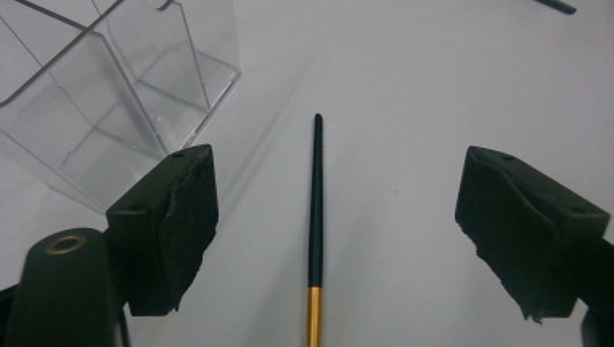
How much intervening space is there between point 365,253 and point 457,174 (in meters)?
0.082

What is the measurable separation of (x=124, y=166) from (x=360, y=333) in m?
0.141

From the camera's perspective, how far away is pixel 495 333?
0.177 m

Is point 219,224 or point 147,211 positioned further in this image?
point 219,224

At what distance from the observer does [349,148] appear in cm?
22.3

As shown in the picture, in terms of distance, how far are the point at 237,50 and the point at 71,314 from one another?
0.654ft

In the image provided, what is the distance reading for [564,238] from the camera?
0.223ft

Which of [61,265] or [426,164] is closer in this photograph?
[61,265]

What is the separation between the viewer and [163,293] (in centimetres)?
7.4

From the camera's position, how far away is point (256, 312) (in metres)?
0.174

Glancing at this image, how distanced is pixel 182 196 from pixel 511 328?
184mm

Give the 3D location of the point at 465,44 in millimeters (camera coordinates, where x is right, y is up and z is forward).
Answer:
(126, 103, 276)

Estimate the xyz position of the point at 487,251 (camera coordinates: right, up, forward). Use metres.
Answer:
(0.047, -0.020, 0.090)

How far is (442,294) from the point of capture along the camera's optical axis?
185 mm

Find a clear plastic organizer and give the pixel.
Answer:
(94, 85)

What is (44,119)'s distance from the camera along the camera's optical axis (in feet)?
0.380

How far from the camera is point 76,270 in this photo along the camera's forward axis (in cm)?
6.2
